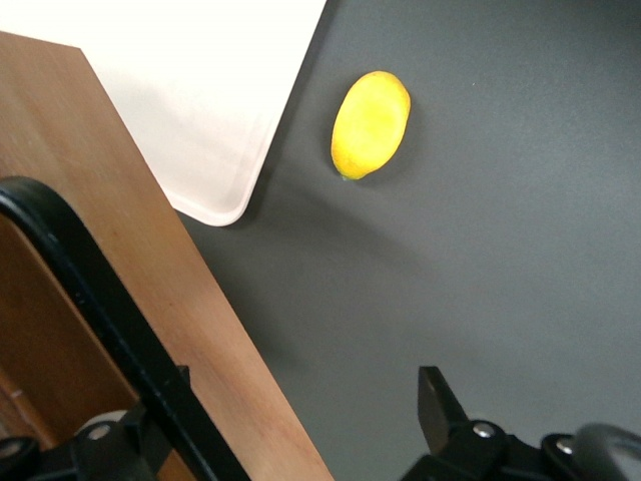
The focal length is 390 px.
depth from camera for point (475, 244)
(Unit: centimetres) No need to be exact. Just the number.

35

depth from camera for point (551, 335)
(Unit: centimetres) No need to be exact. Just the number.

36

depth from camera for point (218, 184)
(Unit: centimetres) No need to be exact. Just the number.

36

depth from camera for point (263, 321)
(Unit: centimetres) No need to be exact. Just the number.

42

